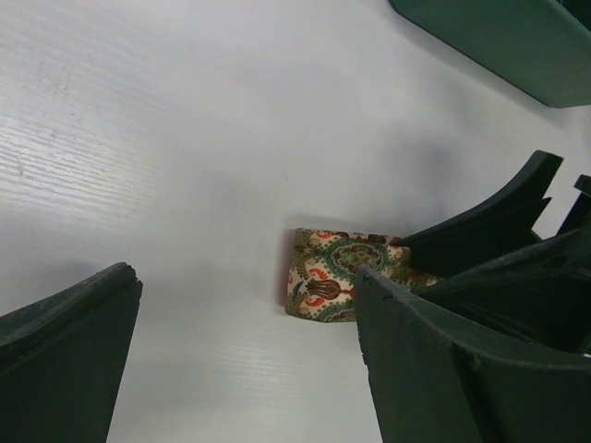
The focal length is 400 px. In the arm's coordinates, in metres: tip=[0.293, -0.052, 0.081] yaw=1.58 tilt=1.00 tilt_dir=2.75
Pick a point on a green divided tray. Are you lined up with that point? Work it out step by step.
Green divided tray: pixel (524, 37)
Spot straight below the gripper: (176, 257)
Gap right in the picture ≈ 0.246 m
Gap up in the picture ≈ 0.156 m
Picture right, in the arm's axes = (cos(yaw), sin(yaw)) = (cos(1.58), sin(1.58)) = (-0.009, 1.000)
Picture up, in the arm's axes = (-sin(yaw), cos(yaw)) = (-1.000, -0.009)
Move = gap right × picture right + gap up × picture up = 0.246 × (-0.009, 1.000) + 0.156 × (-1.000, -0.009) = (-0.158, 0.245) m
New position = tip + move = (0.293, -0.052) + (-0.158, 0.245) = (0.135, 0.193) m
Length of the move = √((-0.158)² + 0.245²) = 0.292 m
Lined up (within 0.02 m)? 0.292 ≥ 0.02, so no
